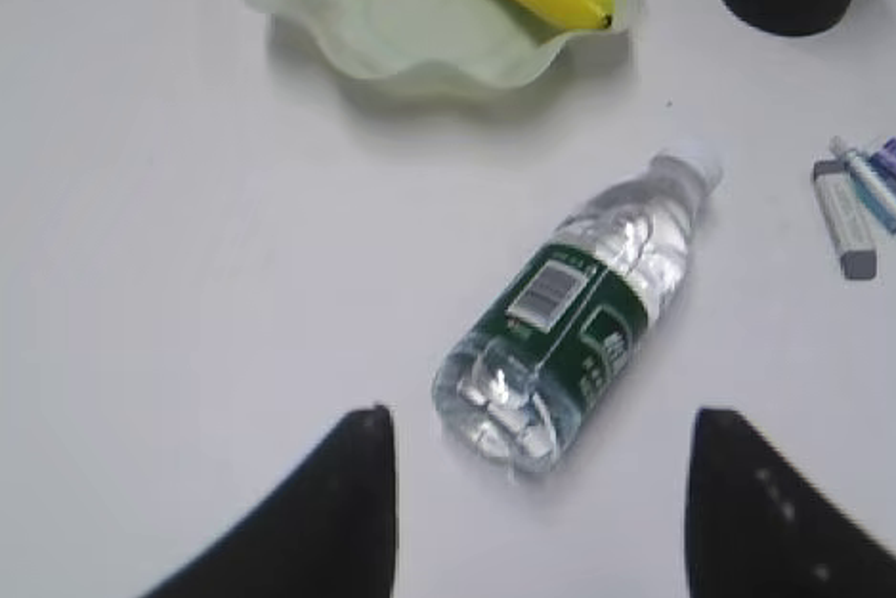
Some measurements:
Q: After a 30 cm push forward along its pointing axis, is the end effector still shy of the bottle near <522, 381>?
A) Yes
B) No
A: B)
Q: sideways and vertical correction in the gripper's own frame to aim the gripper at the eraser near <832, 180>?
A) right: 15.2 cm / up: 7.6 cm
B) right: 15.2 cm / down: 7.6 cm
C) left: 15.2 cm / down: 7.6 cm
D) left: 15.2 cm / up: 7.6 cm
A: B)
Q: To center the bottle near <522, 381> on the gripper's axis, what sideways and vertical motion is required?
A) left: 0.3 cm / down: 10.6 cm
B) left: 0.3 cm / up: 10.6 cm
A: A)
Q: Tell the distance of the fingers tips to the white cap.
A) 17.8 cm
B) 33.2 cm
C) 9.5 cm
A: B)
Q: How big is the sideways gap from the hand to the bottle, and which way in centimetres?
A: Left: 0.3 cm
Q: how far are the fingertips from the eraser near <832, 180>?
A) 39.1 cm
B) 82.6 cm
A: A)
